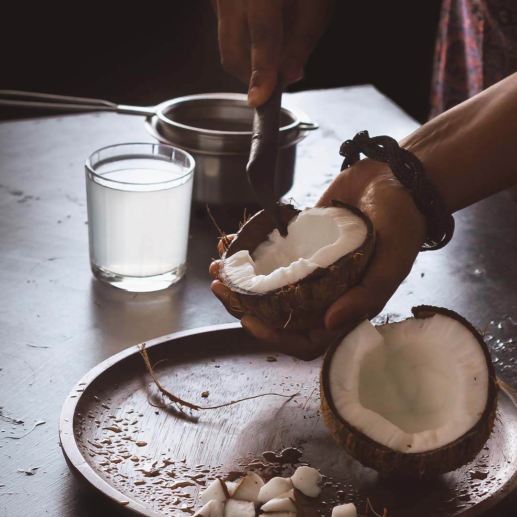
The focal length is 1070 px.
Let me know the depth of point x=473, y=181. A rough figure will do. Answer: ~0.70 m
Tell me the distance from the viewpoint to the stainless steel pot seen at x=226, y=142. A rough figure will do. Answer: ~0.80 m
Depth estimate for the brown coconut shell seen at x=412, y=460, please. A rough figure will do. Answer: ~0.56 m
